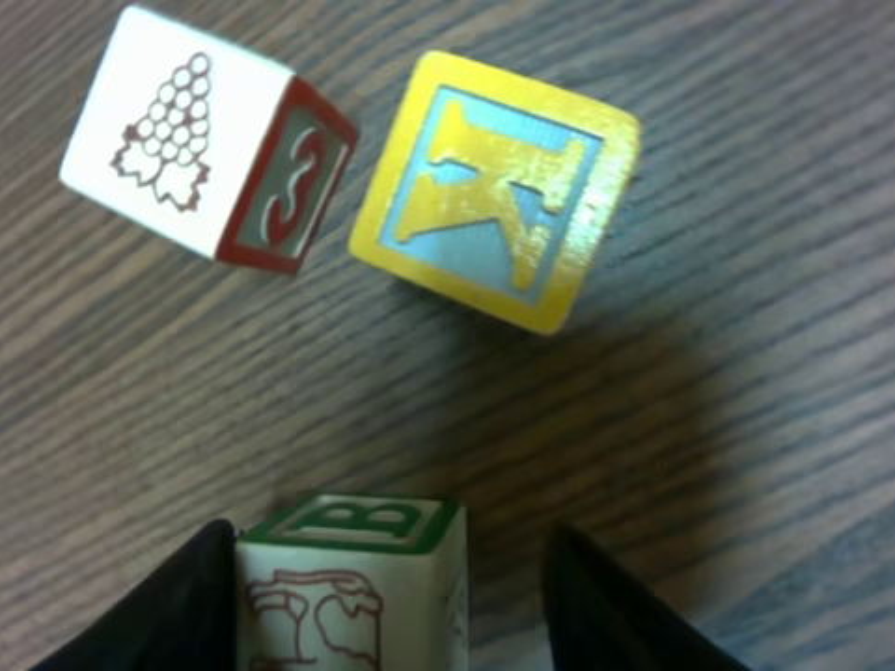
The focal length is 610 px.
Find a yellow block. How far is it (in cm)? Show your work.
Pixel: (495, 187)
Edges: (386, 144), (602, 231)
Size in the image = √((602 - 386)² + (231 - 144)²) = 233 px
Real size ≈ 3.0 cm
Depth = focal length · real size / size in the image = 610 · 3.0 / 233 = 7.9 cm
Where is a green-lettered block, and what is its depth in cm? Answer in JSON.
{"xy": [351, 558], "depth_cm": 8.2}
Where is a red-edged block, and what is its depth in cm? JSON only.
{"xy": [202, 136], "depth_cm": 8.8}
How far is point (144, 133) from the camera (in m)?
0.09
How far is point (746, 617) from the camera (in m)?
0.10
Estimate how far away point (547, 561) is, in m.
0.10
